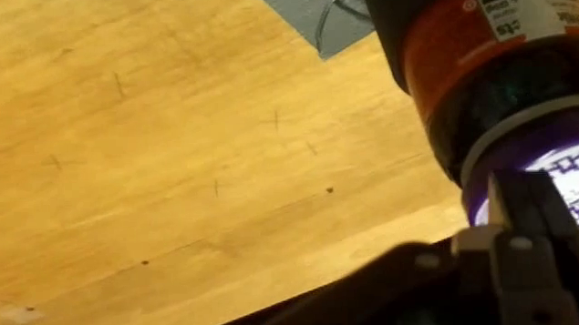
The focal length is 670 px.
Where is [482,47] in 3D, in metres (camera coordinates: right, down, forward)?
(0.057, -0.034, 0.192)

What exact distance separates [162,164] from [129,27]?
0.363ft

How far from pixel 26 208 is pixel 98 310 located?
16.6 cm

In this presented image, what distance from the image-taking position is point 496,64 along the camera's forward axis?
0.618 ft

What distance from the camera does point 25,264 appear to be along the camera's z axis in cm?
46.0

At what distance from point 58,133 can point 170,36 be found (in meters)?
0.084

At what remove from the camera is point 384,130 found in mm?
415

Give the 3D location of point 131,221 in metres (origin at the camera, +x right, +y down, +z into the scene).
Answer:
(-0.096, 0.036, 0.444)

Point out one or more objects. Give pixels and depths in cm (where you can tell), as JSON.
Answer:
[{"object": "jar", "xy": [445, 55], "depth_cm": 20.1}, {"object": "thin pale ring", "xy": [537, 111]}]

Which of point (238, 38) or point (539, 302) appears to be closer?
point (539, 302)

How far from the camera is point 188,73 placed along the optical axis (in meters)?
0.334

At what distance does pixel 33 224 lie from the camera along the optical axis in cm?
42.2

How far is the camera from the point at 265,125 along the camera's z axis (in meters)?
0.383

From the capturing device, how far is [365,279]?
4.56 inches

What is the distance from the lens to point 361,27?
318 mm

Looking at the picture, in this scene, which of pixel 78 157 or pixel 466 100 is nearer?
pixel 466 100

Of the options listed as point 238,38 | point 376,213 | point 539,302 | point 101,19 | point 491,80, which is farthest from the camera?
point 376,213

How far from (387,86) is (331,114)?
3.7cm
